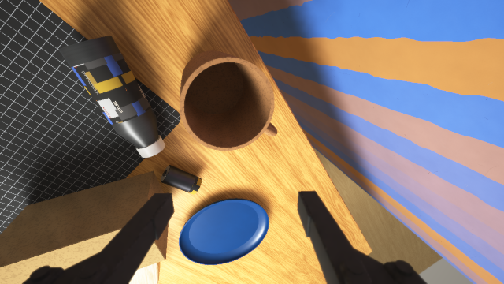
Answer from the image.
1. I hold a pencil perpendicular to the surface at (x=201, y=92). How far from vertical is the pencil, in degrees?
Around 0 degrees
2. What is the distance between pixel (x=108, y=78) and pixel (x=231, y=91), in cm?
Around 13.0 cm
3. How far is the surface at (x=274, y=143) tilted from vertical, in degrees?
Around 90 degrees
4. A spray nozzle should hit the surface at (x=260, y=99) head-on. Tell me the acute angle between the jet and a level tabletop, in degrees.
Around 0 degrees
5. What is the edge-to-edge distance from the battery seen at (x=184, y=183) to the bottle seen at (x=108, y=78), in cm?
Around 3.5 cm
